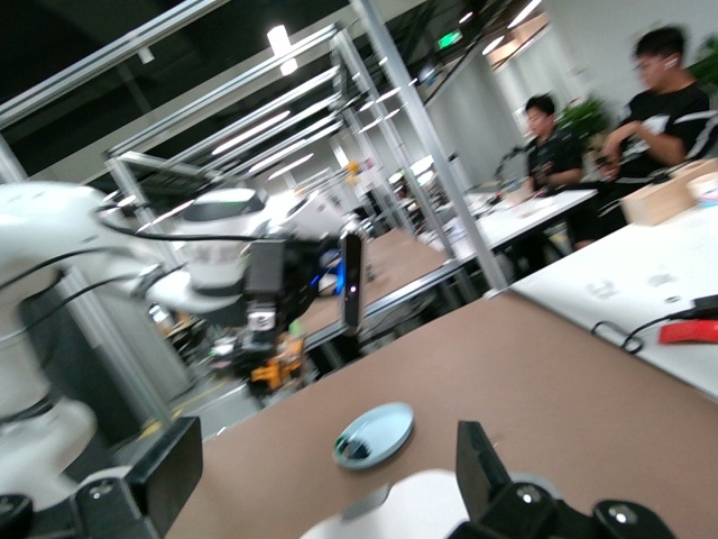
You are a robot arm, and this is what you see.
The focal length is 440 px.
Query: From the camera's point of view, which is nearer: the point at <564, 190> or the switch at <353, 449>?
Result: the switch at <353, 449>
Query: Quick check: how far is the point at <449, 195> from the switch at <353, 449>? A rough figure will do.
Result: approximately 0.8 m
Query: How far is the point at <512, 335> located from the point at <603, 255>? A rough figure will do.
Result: approximately 0.4 m
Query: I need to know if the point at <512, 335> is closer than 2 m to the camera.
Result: yes
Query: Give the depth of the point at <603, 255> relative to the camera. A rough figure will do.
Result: approximately 1.3 m
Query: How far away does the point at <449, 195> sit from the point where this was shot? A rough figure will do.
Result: approximately 1.3 m
